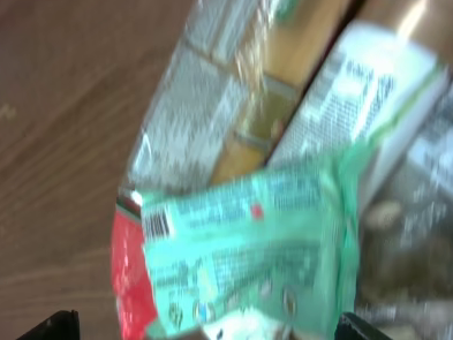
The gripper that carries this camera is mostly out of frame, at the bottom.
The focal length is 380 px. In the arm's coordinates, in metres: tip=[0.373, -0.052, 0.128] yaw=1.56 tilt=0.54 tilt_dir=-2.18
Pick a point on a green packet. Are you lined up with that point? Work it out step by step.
Green packet: at (250, 247)
Spot straight below the gripper: (277, 262)
Error right in the image ≈ -0.013 m
Error up in the image ≈ 0.004 m
Image right, in the arm's axes = (cos(yaw), sin(yaw)) = (cos(1.56), sin(1.56)) = (0.011, 1.000)
Image up, in the arm's axes = (-sin(yaw), cos(yaw)) = (-1.000, 0.011)
Move = error right * image right + error up * image up = -0.013 * (0.011, 1.000) + 0.004 * (-1.000, 0.011) = (-0.004, -0.013) m
Goal = tip + move = (0.373, -0.052) + (-0.004, -0.013) = (0.369, -0.065) m
Length of the move = sqrt((-0.004)^2 + (-0.013)^2) = 0.014 m
Lined up (within 0.02 m)? 0.014 < 0.02, so yes
